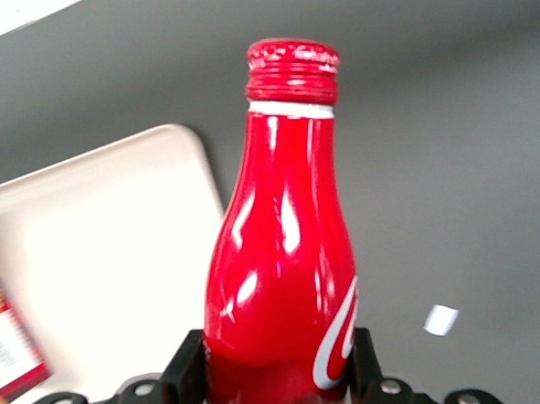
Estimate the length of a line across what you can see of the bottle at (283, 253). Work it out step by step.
True size: about 4.1 cm
Opposite edges: (213, 253), (352, 253)
Size in pixels = 352 - 213 = 139 px
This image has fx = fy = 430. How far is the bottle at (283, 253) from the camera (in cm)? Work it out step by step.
Depth = focal length * true size / size in pixels = 430 * 4.1 / 139 = 12.7 cm
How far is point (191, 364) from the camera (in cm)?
12.5
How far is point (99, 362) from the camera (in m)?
0.48
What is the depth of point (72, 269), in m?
0.47
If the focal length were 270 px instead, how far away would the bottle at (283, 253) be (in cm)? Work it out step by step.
Depth = focal length * true size / size in pixels = 270 * 4.1 / 139 = 8.0 cm
